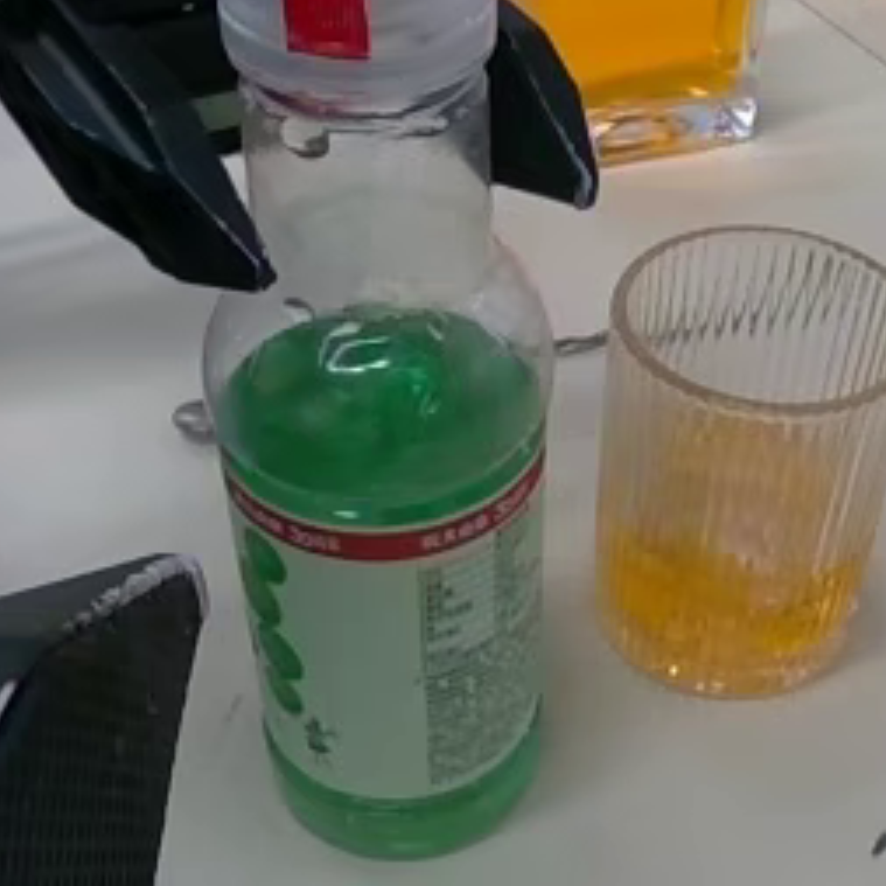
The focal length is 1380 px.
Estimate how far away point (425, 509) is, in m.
0.23
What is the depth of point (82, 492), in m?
0.38
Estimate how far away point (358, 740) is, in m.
0.27
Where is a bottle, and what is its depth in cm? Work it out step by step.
Location: (379, 383)
Opposite edges: (204, 362), (551, 362)
Size in pixels = 551 - 204 = 347 px
Physical size ~ 5.8 cm
Distance = focal length * physical size / size in pixels = 1380 * 5.8 / 347 = 23.1 cm
